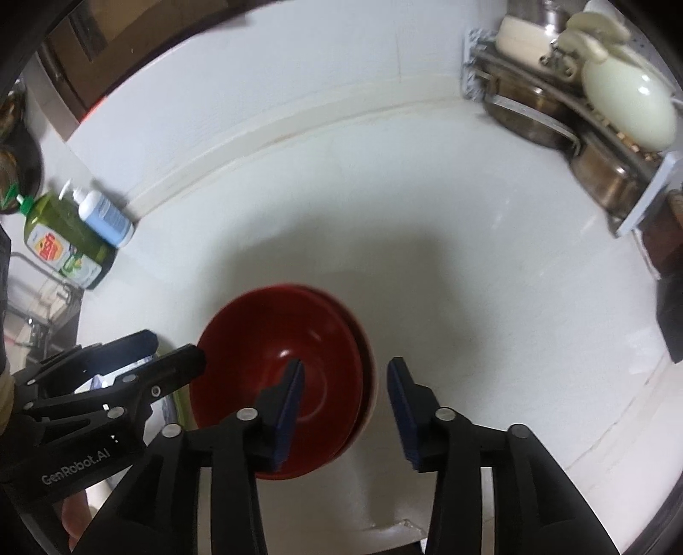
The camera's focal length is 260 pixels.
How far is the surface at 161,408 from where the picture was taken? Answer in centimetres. 19.3
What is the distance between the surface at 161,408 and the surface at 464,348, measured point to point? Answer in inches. 11.2
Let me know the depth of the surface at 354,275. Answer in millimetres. 241
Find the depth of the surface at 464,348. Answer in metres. 0.195
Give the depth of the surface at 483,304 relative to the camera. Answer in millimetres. 207
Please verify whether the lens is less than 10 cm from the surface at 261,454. Yes.
